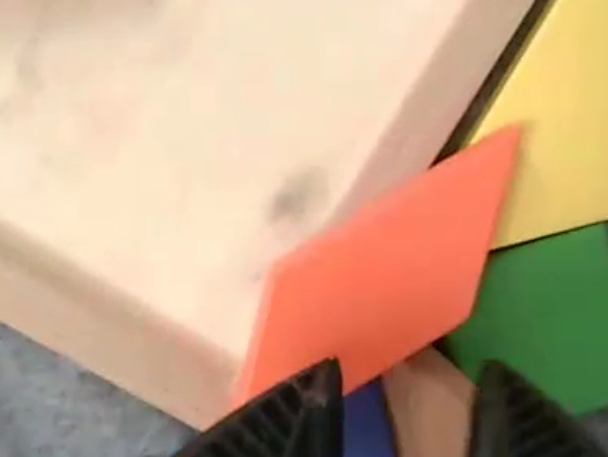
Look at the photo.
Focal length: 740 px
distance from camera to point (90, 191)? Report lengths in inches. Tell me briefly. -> From where the picture was taken, point (90, 191) is about 5.6 inches away.
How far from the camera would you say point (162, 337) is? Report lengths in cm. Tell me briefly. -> The camera is separated from point (162, 337) by 14.2 centimetres.
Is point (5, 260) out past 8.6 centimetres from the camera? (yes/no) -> yes
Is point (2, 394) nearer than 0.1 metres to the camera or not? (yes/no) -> no
